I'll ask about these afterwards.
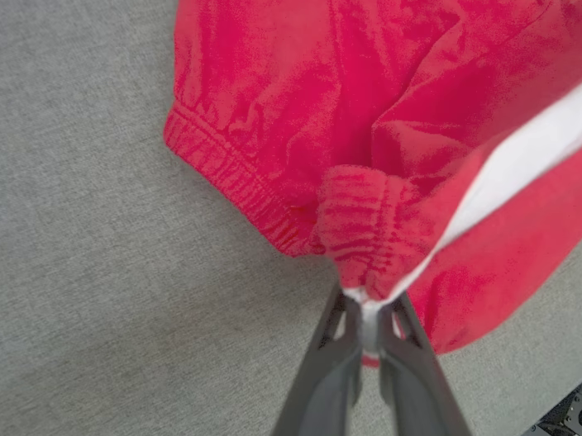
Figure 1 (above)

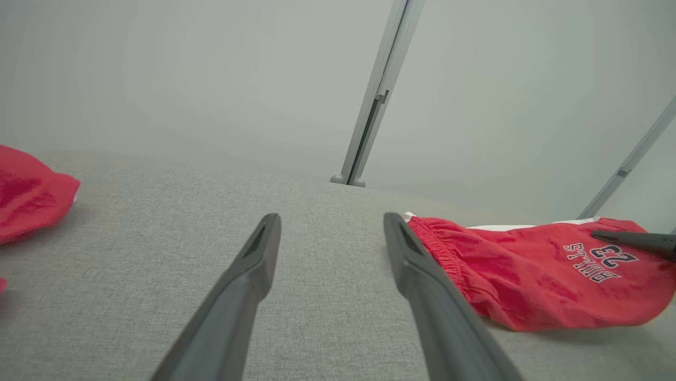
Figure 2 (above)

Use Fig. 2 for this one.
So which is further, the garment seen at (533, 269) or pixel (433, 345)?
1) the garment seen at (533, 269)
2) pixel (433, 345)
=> 1
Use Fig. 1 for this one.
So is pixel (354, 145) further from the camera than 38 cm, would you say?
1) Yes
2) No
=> 2
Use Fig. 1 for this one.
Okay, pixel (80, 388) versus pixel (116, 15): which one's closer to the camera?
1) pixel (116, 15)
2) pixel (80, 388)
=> 2
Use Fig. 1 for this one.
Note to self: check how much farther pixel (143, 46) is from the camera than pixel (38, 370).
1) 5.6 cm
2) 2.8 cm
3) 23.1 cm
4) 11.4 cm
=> 2
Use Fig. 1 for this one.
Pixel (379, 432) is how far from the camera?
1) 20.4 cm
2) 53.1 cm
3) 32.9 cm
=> 1
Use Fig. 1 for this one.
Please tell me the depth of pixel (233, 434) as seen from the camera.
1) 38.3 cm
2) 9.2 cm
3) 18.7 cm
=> 3
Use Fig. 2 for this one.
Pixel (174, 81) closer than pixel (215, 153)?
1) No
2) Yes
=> 2
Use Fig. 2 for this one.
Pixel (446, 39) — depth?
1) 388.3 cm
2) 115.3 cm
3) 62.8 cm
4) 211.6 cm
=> 3
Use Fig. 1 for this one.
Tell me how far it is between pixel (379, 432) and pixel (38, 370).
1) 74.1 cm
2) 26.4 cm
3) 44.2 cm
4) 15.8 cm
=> 4
